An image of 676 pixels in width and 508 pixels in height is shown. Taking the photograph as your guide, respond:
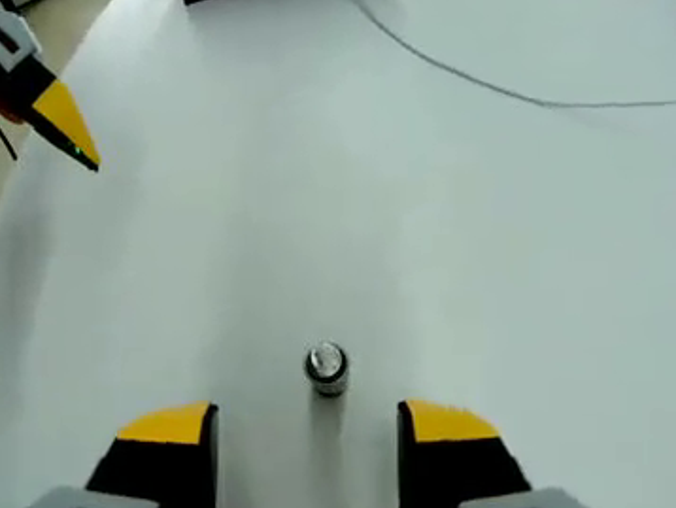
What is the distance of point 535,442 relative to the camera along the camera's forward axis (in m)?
0.159

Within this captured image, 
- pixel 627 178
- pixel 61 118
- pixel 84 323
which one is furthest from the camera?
pixel 627 178

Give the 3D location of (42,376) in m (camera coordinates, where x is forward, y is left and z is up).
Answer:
(0.176, 0.168, -0.076)

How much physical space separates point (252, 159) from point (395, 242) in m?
0.101

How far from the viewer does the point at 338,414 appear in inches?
6.75

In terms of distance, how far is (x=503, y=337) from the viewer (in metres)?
0.183

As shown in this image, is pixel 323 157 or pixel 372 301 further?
pixel 323 157

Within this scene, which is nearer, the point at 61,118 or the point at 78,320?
the point at 61,118

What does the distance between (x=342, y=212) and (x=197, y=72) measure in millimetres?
175

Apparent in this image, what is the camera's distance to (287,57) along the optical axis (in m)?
0.278

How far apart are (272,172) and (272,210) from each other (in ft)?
0.087

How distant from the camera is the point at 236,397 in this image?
0.175 metres

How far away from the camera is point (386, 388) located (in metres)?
0.176

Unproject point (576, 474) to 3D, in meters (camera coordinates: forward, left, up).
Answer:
(0.149, -0.120, -0.112)

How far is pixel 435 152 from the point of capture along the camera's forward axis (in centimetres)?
23.2

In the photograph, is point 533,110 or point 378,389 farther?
point 533,110

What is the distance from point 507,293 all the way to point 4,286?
0.312m

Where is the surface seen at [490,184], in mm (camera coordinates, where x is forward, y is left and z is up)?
(221, -91, 40)

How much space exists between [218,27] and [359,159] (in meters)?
0.203

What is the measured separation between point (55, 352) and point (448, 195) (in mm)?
245

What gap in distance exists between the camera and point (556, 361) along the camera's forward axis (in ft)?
0.576

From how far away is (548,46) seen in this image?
0.281 meters

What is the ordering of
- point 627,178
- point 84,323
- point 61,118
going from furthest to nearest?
point 627,178 → point 84,323 → point 61,118
